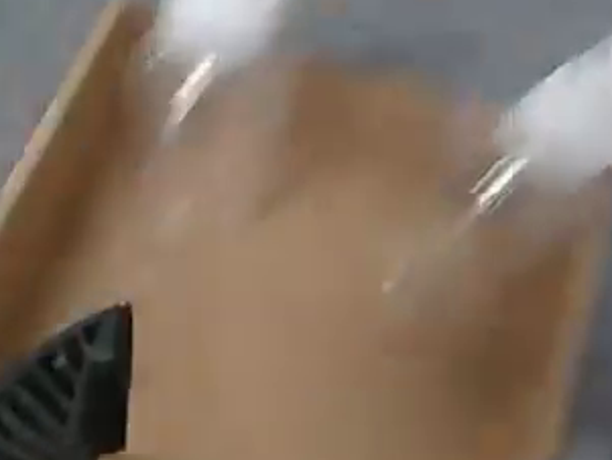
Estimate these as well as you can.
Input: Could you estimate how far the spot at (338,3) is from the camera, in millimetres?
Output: 395 millimetres or so.
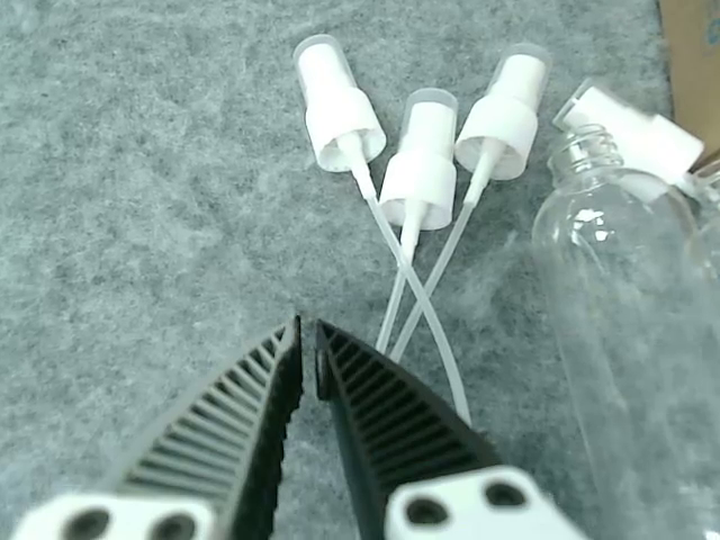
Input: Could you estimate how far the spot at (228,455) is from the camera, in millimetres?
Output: 83 millimetres or so.
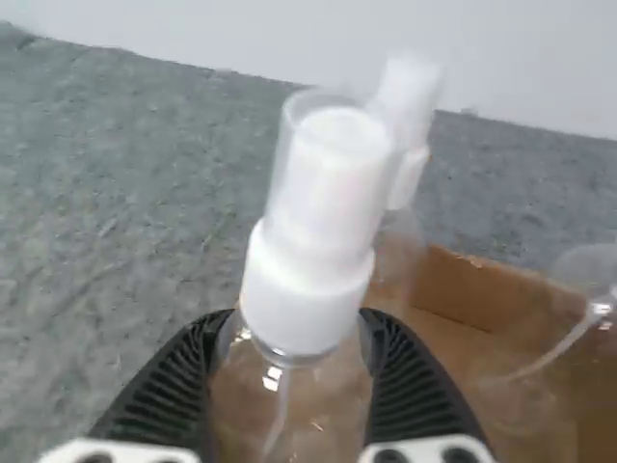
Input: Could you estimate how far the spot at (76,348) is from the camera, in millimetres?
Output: 219 millimetres or so.
